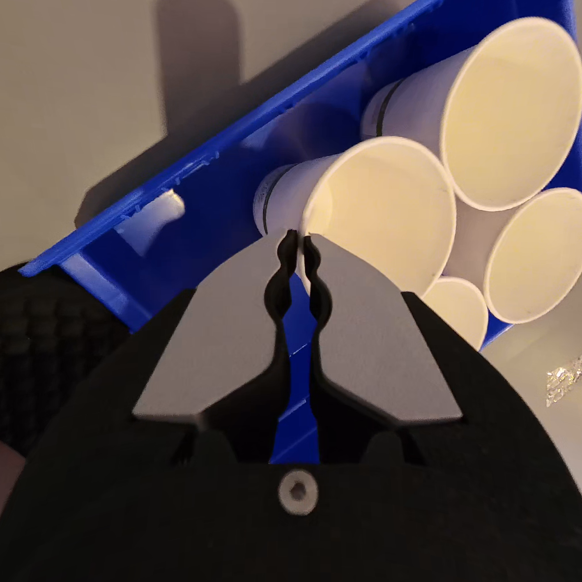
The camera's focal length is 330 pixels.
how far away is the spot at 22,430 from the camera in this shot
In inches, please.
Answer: About 10.2in.
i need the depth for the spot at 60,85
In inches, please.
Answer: About 7.4in.
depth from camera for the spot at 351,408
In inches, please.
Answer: About 2.7in.
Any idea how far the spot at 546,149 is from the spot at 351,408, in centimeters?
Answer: About 19.8cm.
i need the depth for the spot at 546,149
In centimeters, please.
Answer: About 17.5cm.
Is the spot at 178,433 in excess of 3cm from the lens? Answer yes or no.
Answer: Yes.
